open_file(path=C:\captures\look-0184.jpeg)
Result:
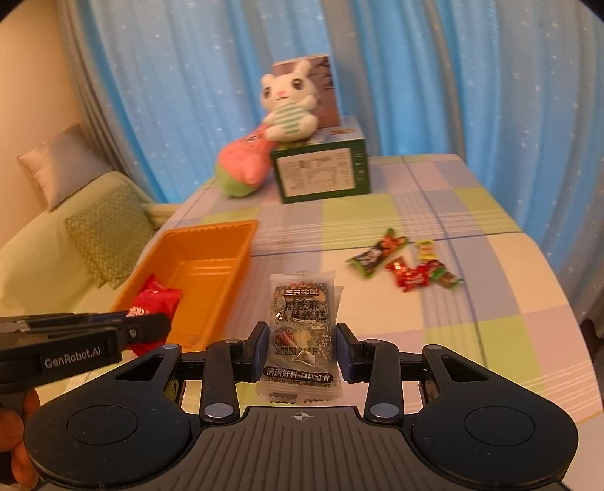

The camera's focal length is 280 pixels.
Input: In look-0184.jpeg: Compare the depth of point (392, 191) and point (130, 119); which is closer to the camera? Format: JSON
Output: {"estimate": "point (392, 191)"}
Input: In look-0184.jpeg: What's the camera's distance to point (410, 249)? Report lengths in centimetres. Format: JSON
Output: {"estimate_cm": 44.1}
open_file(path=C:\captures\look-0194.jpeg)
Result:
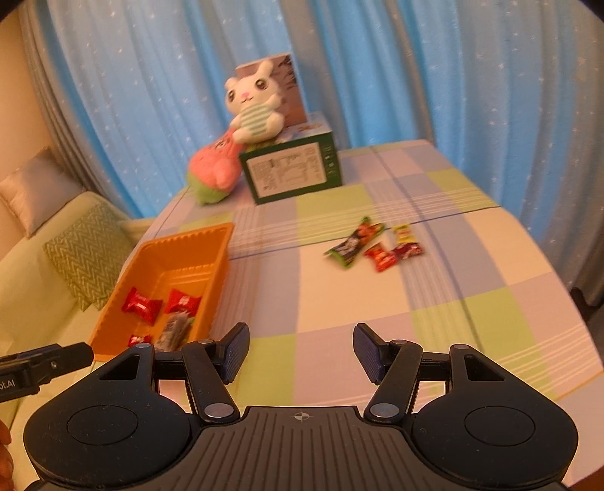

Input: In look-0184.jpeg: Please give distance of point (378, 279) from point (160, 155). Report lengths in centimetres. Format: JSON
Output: {"estimate_cm": 130.6}
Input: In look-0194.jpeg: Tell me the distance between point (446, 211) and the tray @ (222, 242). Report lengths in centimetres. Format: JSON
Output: {"estimate_cm": 38.9}
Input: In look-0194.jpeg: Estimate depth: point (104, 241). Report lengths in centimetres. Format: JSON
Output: {"estimate_cm": 109.8}
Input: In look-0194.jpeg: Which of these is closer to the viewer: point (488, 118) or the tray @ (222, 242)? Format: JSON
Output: {"estimate": "tray @ (222, 242)"}
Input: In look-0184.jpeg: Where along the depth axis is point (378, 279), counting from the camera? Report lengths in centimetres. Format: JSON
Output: {"estimate_cm": 41.0}
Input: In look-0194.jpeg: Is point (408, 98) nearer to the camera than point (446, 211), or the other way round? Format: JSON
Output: {"estimate": "point (446, 211)"}
